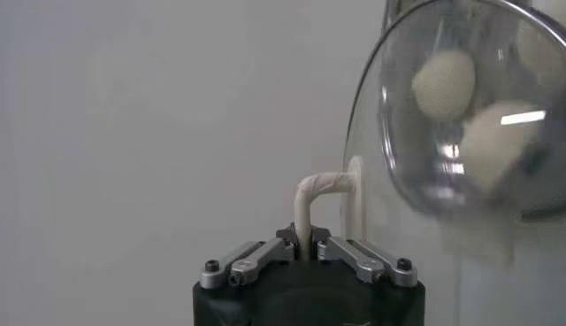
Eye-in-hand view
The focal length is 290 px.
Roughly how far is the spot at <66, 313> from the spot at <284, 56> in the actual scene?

63.4 centimeters

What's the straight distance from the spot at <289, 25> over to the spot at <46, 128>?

50.8 centimeters

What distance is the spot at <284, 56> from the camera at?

57.7 centimeters

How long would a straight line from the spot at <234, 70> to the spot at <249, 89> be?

4.7 centimeters

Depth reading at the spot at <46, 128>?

54.7 centimeters

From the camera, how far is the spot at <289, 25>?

57.9 centimeters

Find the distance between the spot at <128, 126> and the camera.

55.4 centimeters

